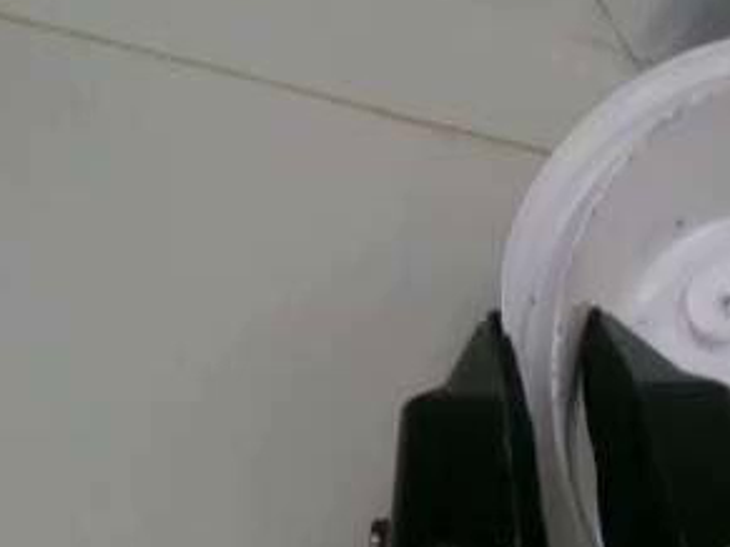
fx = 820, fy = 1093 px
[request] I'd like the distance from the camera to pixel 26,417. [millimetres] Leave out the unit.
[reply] 138
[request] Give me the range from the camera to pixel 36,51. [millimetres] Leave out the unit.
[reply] 189
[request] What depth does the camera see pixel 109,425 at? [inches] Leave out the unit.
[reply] 5.4
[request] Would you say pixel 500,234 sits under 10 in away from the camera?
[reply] yes
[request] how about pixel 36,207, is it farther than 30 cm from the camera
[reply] no
